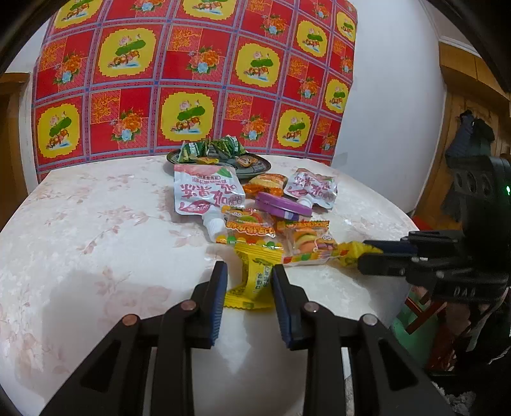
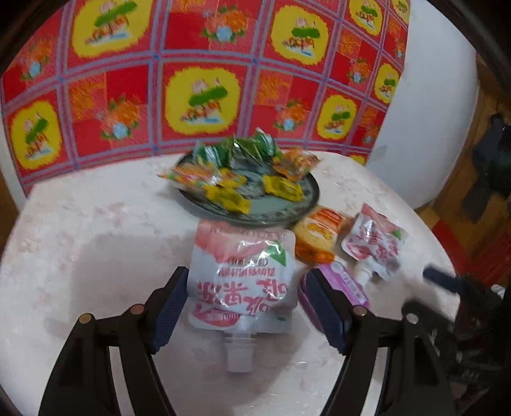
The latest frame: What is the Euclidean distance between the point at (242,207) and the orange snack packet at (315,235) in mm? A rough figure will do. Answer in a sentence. It comes to 72 mm.
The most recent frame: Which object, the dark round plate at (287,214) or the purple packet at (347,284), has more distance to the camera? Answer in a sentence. The dark round plate, it's more distant.
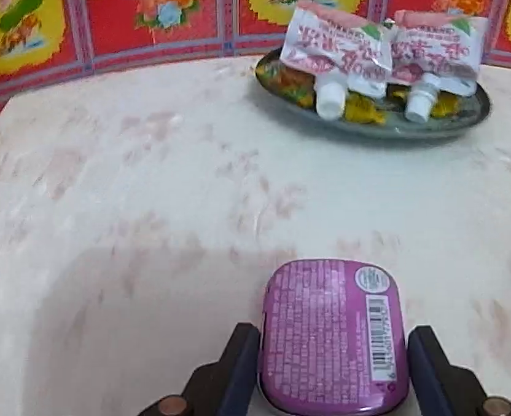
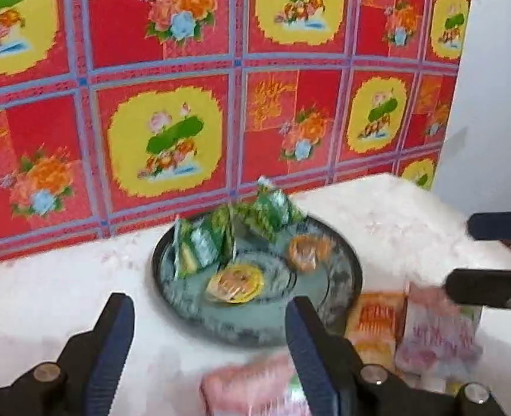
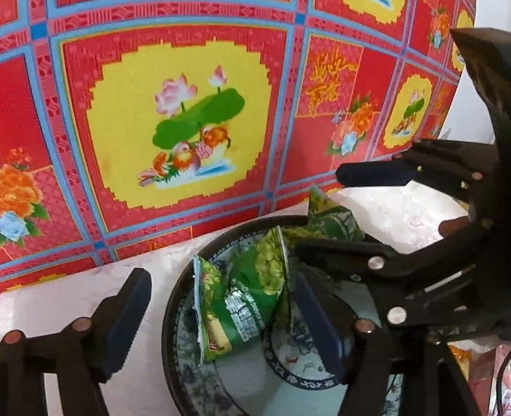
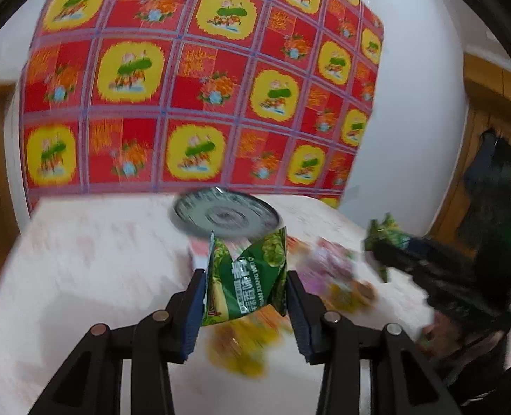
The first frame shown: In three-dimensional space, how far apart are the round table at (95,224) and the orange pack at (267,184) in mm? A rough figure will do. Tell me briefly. Around 194 mm.
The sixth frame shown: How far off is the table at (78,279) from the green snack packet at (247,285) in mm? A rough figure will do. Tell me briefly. 187 mm
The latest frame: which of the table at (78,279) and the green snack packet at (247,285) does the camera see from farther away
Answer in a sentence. The table, it's more distant.
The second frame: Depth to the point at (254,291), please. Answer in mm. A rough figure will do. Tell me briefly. Estimated at 114 mm.
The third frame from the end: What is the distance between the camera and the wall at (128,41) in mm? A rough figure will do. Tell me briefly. 269 mm from the camera.
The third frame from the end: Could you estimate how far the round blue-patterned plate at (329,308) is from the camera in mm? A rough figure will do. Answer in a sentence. I'd estimate 268 mm.
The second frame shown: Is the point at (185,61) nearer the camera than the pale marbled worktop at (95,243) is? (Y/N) N
